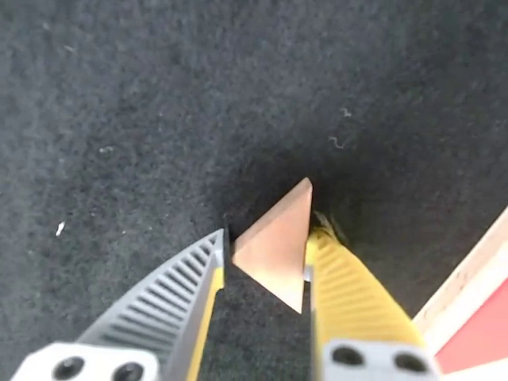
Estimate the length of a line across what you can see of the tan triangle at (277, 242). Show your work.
Real span ≈ 2.1 cm
Edges: (236, 239), (305, 245)
Apparent span = √((305 - 236)² + (245 - 239)²) = 69 px
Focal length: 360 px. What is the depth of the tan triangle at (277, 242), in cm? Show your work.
Depth = focal length · real span / apparent span = 360 · 2.1 / 69 = 11.0 cm
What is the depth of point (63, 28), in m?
0.08
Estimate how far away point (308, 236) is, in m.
0.11
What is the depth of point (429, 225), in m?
0.12
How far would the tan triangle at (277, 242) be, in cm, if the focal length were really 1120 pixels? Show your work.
Depth = focal length · real span / apparent span = 1120 · 2.1 / 69 = 34.1 cm
